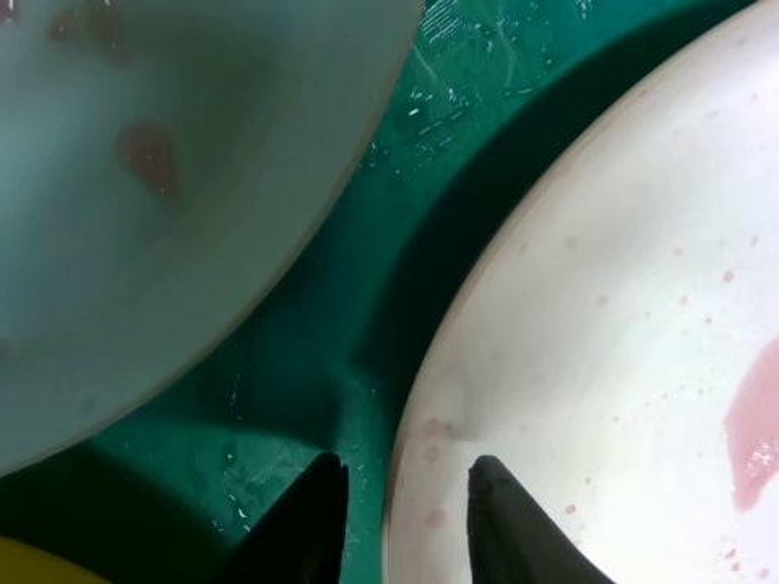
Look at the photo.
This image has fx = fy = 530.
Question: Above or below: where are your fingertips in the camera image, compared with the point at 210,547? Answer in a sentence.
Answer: The fingertips appear above the point at 210,547 in the camera image.

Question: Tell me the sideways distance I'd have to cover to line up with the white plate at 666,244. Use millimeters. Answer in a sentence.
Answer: Centering the tool tip on the white plate at 666,244 calls for a sideways translation of 51 millimeters to the right.

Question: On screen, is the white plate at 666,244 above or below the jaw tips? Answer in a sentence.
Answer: The white plate at 666,244 appears above the jaw tips in the 2D image.

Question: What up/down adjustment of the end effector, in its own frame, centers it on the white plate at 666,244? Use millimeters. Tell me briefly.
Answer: It's 36 millimeters up in the gripper's frame.

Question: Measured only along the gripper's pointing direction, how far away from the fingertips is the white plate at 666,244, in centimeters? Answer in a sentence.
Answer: The forward offset of the white plate at 666,244 from the gripper's fingertips along the tool axis is 2.5 centimeters.

